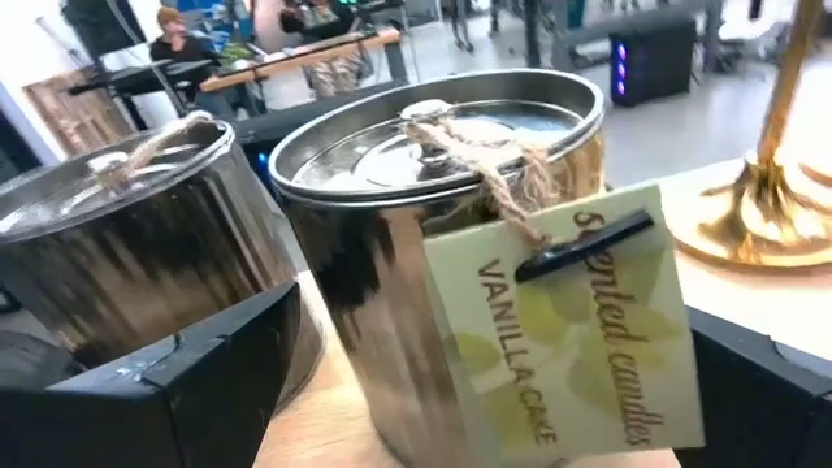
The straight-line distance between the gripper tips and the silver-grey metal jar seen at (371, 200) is 44 millimetres.
